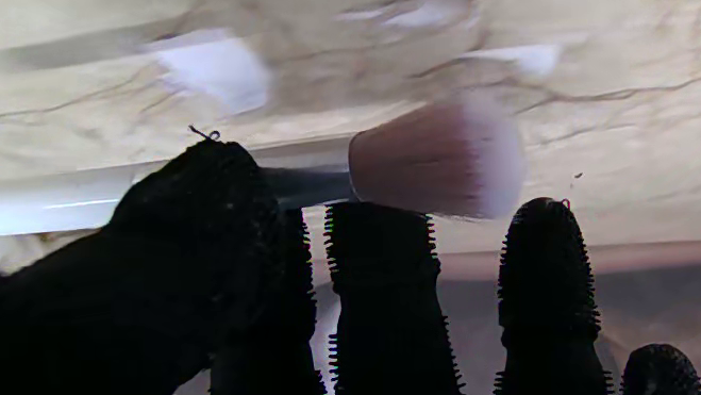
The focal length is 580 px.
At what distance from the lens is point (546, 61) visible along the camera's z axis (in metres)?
0.153

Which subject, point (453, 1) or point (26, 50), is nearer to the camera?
point (453, 1)

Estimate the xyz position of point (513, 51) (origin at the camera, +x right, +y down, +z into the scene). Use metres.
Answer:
(0.042, -0.037, 0.150)

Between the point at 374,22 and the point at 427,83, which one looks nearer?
the point at 374,22

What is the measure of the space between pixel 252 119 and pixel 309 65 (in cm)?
4.7

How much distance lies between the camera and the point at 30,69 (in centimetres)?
16.7

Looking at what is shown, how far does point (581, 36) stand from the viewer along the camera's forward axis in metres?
0.140

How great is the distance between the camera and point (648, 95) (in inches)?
6.86

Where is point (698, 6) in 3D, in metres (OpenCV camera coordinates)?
(0.078, -0.043, 0.125)

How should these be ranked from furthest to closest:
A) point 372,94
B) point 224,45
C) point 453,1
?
1. point 372,94
2. point 224,45
3. point 453,1

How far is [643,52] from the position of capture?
0.147 m

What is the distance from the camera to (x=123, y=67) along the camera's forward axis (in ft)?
0.542

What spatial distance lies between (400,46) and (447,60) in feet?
0.049

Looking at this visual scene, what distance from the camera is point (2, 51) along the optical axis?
0.158 m

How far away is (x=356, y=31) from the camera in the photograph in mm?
142

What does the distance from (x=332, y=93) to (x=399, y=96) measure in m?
0.020

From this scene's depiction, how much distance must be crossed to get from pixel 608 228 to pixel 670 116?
0.265 metres
